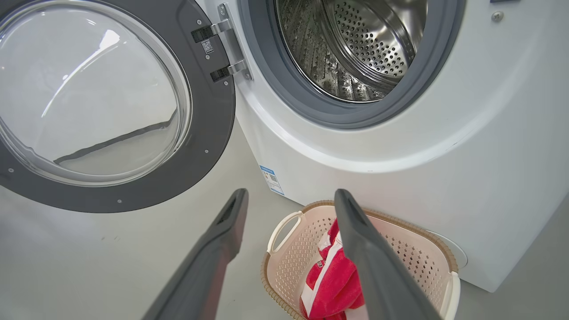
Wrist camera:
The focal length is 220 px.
Which one is closer up, the clothes at 333,280 or the basket at 289,262?
clothes
Which is nearer in depth, pixel 259,97 or pixel 463,25?
pixel 463,25
I need the actual distance from the basket at 289,262 to the clothes at 333,280, not the on-screen one. I need it in cm.
14.7
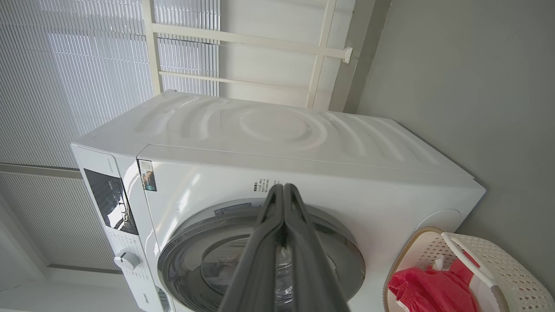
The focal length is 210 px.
Which one is closer up, pixel 412,113 or the washing machine door at 346,260?
washing machine door at 346,260
Which is nearer in depth, pixel 464,95 or the clothes at 425,290?
clothes at 425,290
I need the actual distance from the clothes at 425,290 to the washing machine door at 346,260, not the on-screen one. I need it in cm.
14.9
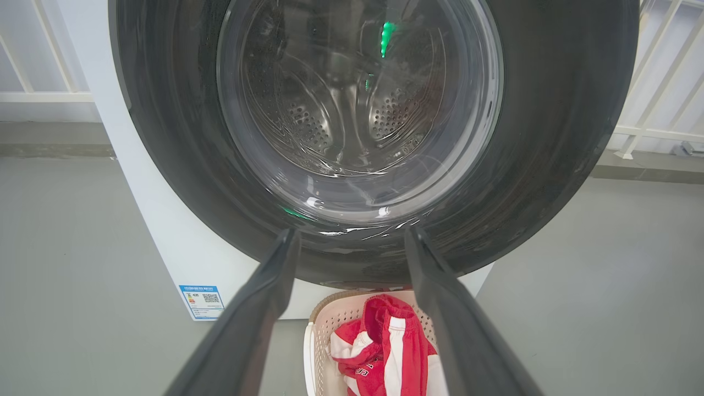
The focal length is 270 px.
Which one is closer up, pixel 176,226 or pixel 457,29?
pixel 457,29
Which is nearer in depth, pixel 645,319 or pixel 144,109?
pixel 144,109
I need the actual distance from pixel 645,319 to pixel 144,109, not the on-screen one. I need it in cm.
106.2
